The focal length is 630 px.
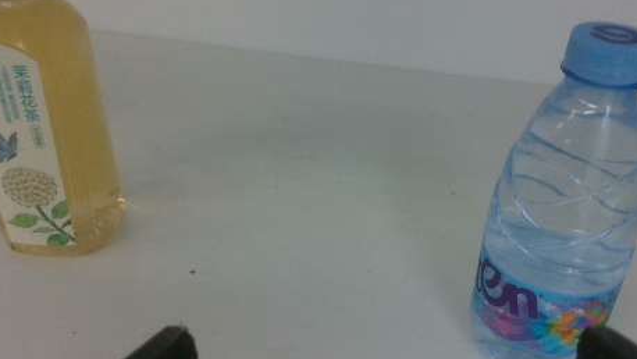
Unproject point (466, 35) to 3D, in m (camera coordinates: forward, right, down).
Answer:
(0.600, 0.142, -0.138)

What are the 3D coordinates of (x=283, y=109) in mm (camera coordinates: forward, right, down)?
(543, -30, -60)

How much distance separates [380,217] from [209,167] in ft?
0.435

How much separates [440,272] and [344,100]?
0.788 feet

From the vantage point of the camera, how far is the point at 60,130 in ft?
1.072

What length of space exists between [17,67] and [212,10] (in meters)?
0.381

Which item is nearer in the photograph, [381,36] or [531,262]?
[531,262]

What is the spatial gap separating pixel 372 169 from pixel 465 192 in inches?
2.78

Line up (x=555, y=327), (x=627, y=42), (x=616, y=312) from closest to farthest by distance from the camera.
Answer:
1. (x=627, y=42)
2. (x=555, y=327)
3. (x=616, y=312)

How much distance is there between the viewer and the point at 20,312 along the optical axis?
337 mm

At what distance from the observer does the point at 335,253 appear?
378 millimetres

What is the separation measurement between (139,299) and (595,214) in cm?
23.5

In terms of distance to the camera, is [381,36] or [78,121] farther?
[381,36]

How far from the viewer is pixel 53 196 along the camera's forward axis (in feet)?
1.144

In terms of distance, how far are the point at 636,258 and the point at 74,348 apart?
32.1cm

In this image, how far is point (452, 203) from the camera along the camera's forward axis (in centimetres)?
42.4

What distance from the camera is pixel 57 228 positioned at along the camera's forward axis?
0.362m

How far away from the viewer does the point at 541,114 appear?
240 millimetres

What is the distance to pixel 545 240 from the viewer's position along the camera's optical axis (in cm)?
24.9

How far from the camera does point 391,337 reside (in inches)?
12.61

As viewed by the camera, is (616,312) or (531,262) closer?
(531,262)

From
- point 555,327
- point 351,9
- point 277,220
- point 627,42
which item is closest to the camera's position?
point 627,42

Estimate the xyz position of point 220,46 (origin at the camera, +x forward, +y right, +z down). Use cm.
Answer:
(66.7, -10.1, -13.8)
